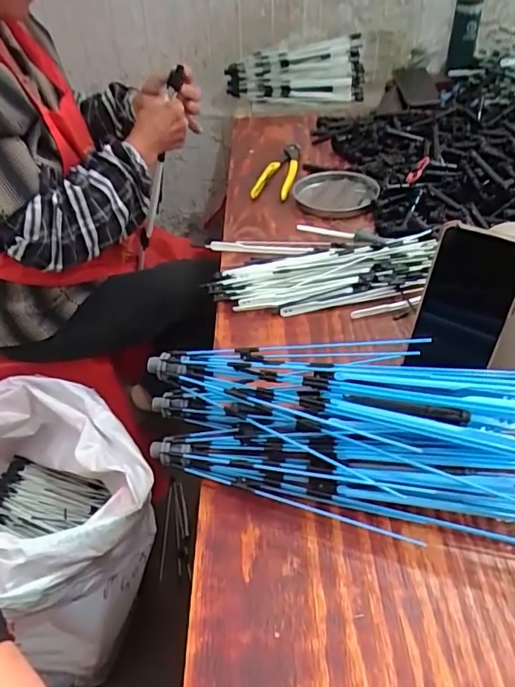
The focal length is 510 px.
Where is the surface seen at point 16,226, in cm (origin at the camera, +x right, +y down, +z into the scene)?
(-32.3, -15.7, 68.9)

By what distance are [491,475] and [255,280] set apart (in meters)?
0.334

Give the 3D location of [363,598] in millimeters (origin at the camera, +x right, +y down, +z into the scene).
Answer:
(76, 182, 366)

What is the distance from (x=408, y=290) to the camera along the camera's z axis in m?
0.610

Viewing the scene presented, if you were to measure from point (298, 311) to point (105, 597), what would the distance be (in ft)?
1.832

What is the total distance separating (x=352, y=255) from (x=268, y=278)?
105 mm

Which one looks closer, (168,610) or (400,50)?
(168,610)

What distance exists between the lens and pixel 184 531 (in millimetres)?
1184

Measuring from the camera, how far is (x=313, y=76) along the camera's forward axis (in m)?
1.245

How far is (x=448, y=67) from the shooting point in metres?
1.288

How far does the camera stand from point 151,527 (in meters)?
0.838

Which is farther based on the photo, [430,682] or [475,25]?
[475,25]

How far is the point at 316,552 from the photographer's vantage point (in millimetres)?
393

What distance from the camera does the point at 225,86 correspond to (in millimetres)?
1164

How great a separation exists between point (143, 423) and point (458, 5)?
3.939 ft

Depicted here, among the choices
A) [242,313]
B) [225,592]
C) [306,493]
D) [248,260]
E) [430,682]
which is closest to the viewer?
[430,682]

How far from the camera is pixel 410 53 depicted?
134.9cm

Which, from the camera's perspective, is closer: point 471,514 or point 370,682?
point 370,682

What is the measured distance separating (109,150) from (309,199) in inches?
12.02

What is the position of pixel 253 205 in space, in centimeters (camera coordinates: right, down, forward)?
(-0.7, -21.8, 81.1)

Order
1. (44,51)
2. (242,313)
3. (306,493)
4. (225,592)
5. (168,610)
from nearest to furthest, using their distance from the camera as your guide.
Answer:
1. (225,592)
2. (306,493)
3. (242,313)
4. (44,51)
5. (168,610)

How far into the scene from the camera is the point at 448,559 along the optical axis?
0.387m

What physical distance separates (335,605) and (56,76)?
0.800 metres
